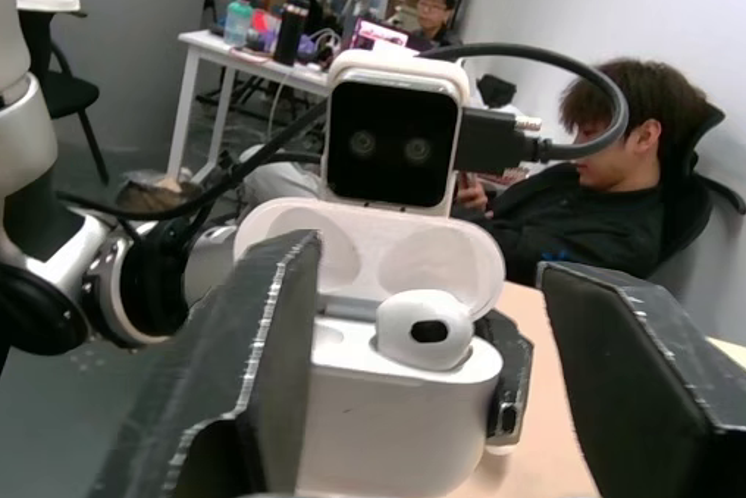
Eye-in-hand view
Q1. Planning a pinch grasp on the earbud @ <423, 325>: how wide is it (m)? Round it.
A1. Best guess: 0.02m.

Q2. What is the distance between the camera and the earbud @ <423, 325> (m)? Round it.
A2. It's roughly 0.12m from the lens.

